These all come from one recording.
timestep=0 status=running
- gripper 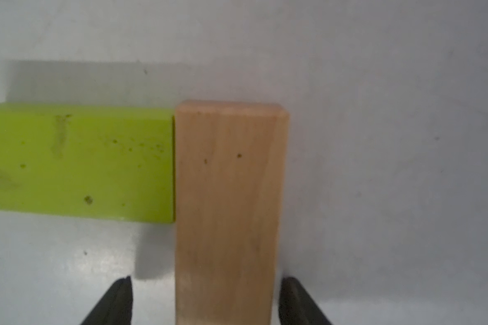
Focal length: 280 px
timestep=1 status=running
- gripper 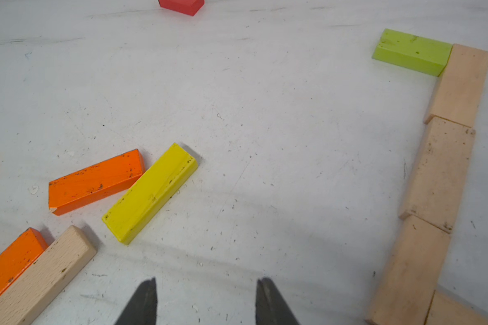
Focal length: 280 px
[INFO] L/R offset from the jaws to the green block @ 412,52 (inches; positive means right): 7.8
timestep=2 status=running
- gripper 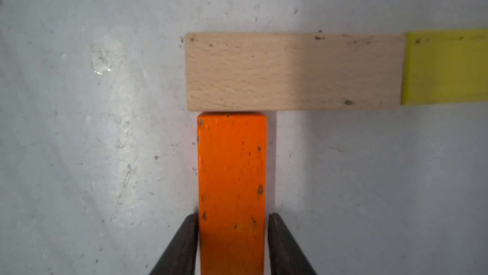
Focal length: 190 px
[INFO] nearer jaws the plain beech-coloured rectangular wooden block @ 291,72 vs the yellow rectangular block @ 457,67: plain beech-coloured rectangular wooden block
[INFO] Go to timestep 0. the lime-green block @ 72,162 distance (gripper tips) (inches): 2.4
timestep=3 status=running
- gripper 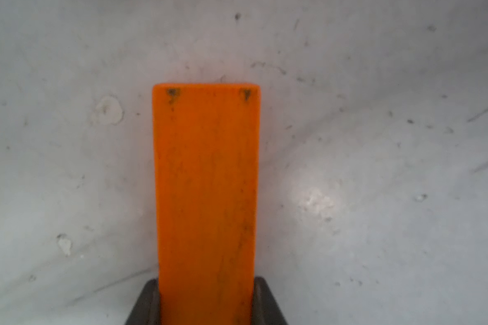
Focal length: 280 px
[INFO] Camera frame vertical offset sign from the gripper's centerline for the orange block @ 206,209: up
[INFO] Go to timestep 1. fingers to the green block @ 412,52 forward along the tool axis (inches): 8.4
